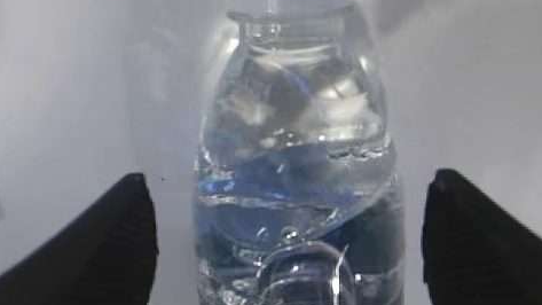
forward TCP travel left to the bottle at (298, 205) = 1.2 centimeters
